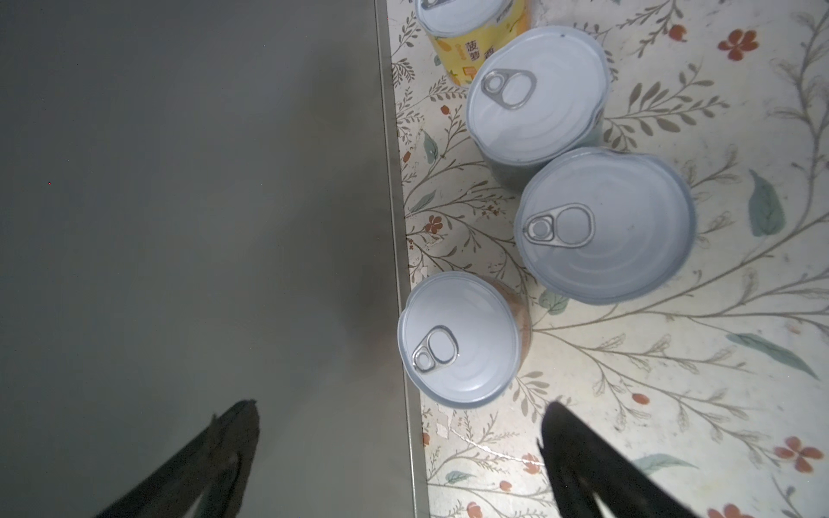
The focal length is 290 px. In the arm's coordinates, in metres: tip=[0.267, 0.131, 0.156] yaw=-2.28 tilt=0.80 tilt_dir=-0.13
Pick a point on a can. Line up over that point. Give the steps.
Can: at (539, 89)
Going straight down, the gripper lands at: (469, 369)
Offset right in the picture ≈ 0.049 m
Offset up in the picture ≈ 0.147 m
Picture right, in the arm's axes = (cos(yaw), sin(yaw)) = (cos(-2.28), sin(-2.28)) = (-0.651, -0.759)
Picture up, in the arm's axes = (-sin(yaw), cos(yaw)) = (0.759, -0.651)
Move = offset right × picture right + offset up × picture up = 0.049 × (-0.651, -0.759) + 0.147 × (0.759, -0.651) = (0.080, -0.133) m
Target = tip + move = (0.267, 0.131) + (0.080, -0.133) = (0.347, -0.002) m
Length of the move = √(0.080² + (-0.133)²) = 0.155 m
Lined up before the move (within 0.02 m)? 0.155 ≥ 0.02, so no
